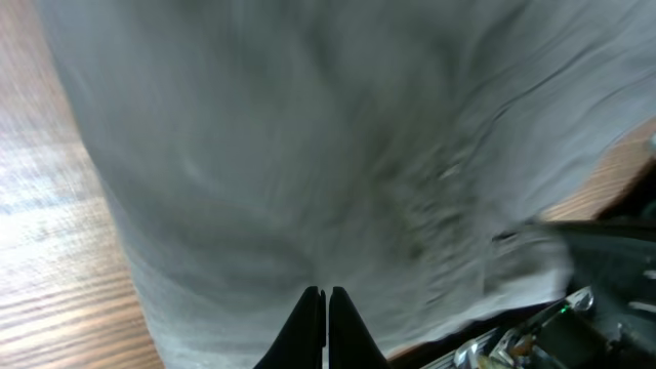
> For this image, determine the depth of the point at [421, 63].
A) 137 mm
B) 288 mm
A) 137 mm
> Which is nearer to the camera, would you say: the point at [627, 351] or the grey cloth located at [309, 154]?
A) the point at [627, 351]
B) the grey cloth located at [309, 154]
B) the grey cloth located at [309, 154]
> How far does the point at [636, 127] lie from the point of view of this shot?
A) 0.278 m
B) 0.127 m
A) 0.278 m
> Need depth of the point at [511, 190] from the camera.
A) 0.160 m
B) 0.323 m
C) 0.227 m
C) 0.227 m
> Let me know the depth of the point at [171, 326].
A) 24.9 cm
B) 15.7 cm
B) 15.7 cm
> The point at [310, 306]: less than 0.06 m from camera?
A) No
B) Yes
A) No
